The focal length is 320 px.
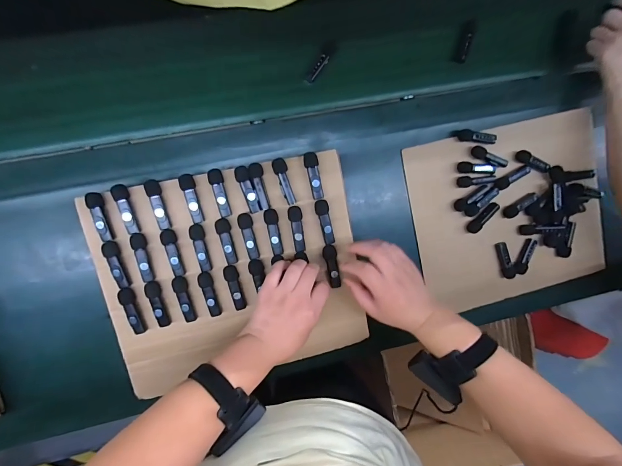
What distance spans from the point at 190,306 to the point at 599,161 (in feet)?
2.31

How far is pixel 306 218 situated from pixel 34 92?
417 millimetres

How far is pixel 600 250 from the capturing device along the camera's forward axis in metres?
0.60

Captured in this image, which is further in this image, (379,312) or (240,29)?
(240,29)

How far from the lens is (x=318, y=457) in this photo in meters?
0.33

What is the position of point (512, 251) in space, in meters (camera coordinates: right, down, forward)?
(0.353, 0.032, 0.568)

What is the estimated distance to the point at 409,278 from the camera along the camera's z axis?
0.42 meters

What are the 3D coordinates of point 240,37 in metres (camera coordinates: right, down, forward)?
(-0.117, -0.323, 0.534)

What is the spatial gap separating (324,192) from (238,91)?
260 millimetres

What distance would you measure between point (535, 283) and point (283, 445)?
501 millimetres

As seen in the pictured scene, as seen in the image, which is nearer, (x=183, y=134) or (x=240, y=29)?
(x=183, y=134)

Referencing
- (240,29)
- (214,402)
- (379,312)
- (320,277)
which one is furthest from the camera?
(240,29)

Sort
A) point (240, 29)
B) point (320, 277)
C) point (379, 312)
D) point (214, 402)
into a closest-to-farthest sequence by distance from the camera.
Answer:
point (214, 402)
point (379, 312)
point (320, 277)
point (240, 29)

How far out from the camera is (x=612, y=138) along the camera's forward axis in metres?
0.53

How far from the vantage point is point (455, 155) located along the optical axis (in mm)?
530

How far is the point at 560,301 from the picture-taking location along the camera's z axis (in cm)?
67.2

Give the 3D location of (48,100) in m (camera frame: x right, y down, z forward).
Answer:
(-0.372, -0.188, 0.458)

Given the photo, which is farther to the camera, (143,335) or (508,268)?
(508,268)

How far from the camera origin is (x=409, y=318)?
1.330 ft

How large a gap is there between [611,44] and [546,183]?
0.721 ft

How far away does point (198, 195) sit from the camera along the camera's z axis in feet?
1.43

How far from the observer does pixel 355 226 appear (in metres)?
0.53

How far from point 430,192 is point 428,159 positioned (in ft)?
0.18
